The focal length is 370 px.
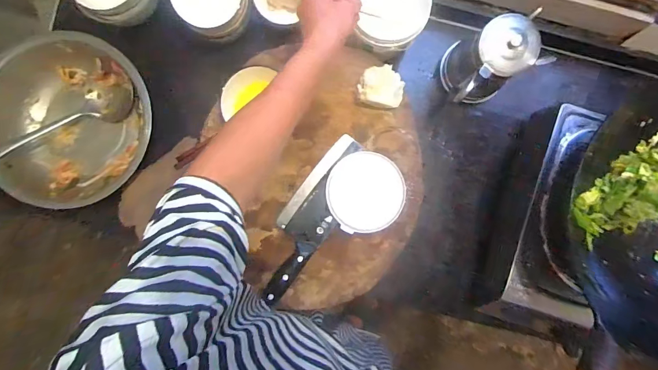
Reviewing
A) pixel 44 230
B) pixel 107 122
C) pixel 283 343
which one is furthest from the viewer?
pixel 107 122

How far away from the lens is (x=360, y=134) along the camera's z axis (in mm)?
595

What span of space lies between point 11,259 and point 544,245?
76.1 centimetres

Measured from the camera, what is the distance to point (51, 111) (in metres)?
0.66

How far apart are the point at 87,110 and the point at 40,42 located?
4.82 inches

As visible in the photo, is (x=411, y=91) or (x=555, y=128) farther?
(x=411, y=91)

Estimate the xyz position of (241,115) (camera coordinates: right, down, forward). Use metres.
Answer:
(-0.096, -0.077, 0.408)

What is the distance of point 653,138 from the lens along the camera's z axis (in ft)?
1.73

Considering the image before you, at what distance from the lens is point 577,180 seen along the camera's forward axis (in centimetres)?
55.7

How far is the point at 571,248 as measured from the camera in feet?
1.80

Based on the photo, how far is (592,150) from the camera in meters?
0.55

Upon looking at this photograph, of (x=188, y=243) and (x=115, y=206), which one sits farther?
(x=115, y=206)

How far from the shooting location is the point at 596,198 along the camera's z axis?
1.733 feet

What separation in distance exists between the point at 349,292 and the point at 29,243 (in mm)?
459

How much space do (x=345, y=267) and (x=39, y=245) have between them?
0.44 meters

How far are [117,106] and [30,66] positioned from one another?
0.14 metres

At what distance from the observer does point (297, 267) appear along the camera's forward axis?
22.72 inches

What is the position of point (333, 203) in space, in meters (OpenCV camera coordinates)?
(0.007, 0.029, 0.585)

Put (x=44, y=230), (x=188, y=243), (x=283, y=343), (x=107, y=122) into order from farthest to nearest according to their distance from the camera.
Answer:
(x=107, y=122) → (x=44, y=230) → (x=283, y=343) → (x=188, y=243)

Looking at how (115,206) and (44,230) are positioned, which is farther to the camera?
(115,206)

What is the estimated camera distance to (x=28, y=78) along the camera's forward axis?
617mm

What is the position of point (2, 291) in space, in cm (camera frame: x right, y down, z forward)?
(-44.0, 14.3, 49.6)

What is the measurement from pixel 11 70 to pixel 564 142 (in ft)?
2.94
